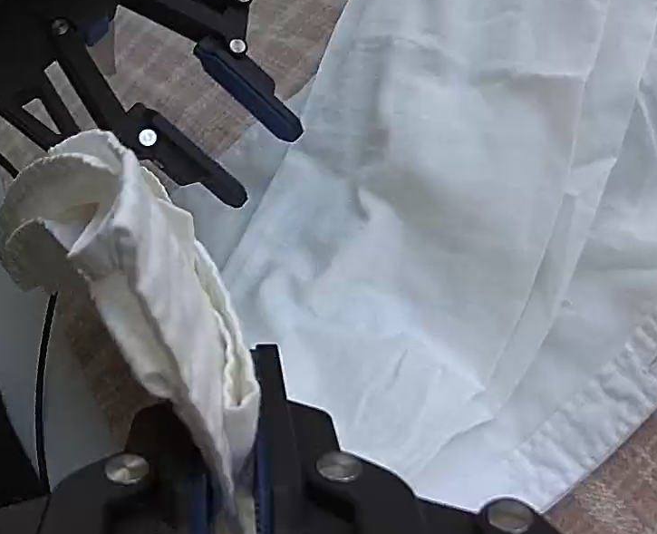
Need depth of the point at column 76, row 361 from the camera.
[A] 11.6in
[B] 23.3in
[A]
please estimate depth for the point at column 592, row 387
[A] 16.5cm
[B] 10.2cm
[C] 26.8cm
[A]
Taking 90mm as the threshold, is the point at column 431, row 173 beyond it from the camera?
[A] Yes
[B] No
[A]
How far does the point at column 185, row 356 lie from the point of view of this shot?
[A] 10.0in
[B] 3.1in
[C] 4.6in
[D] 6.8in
[B]
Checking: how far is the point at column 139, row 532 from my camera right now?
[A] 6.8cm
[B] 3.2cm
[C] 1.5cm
[A]
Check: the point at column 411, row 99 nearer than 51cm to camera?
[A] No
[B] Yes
[B]
